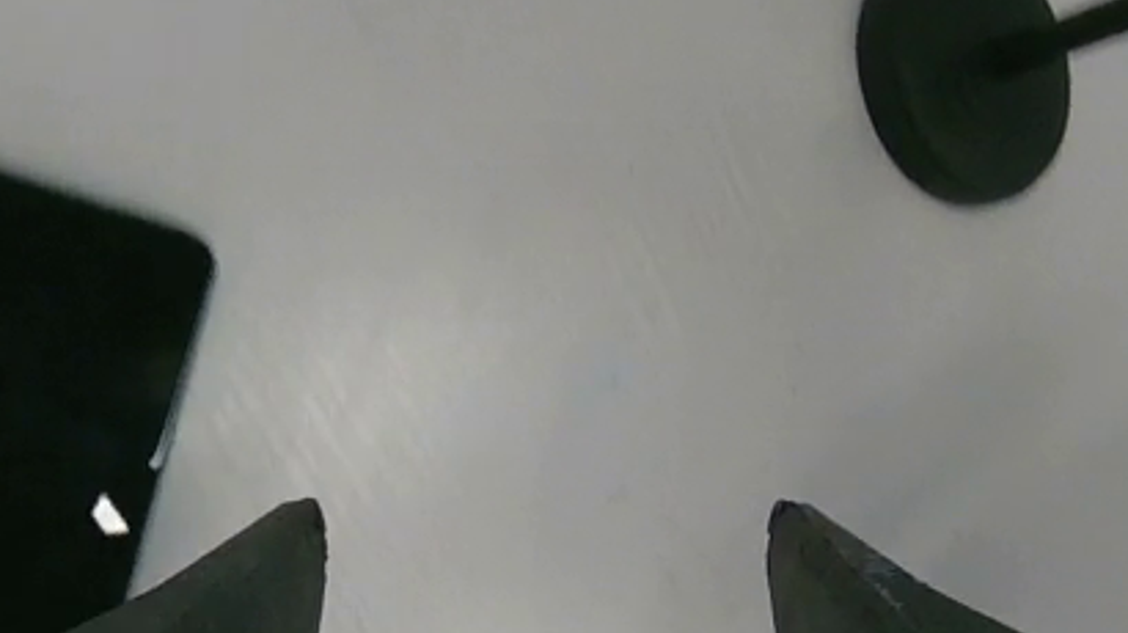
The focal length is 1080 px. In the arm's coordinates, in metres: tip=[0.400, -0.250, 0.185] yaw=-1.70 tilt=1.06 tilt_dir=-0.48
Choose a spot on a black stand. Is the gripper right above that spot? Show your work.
Black stand: at (964, 48)
Where the gripper would land: (227, 503)
Gap right in the image ≈ 0.278 m
Gap up in the image ≈ 0.178 m
Image right, in the arm's axes = (cos(yaw), sin(yaw)) = (cos(-1.70), sin(-1.70)) = (-0.129, -0.992)
Image up, in the arm's axes = (-sin(yaw), cos(yaw)) = (0.992, -0.129)
Move = gap right · image right + gap up · image up = 0.278 · (-0.129, -0.992) + 0.178 · (0.992, -0.129) = (0.141, -0.299) m
Target = tip + move = (0.400, -0.250) + (0.141, -0.299) = (0.541, -0.549) m
Length of the move = √(0.141² + (-0.299)²) = 0.331 m
Lined up (within 0.02 m)? 0.331 ≥ 0.02, so no
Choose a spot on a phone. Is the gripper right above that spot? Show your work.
Phone: at (9, 438)
Where the gripper would land: (227, 503)
Gap right in the image ≈ -0.055 m
Gap up in the image ≈ 0.016 m
Image right, in the arm's axes = (cos(yaw), sin(yaw)) = (cos(-1.70), sin(-1.70)) = (-0.129, -0.992)
Image up, in the arm's axes = (-sin(yaw), cos(yaw)) = (0.992, -0.129)
Move = gap right · image right + gap up · image up = -0.055 · (-0.129, -0.992) + 0.016 · (0.992, -0.129) = (0.023, 0.052) m
Target = tip + move = (0.400, -0.250) + (0.023, 0.052) = (0.423, -0.198) m
Length of the move = √(0.023² + 0.052²) = 0.057 m
Lined up (within 0.02 m)? 0.057 ≥ 0.02, so no
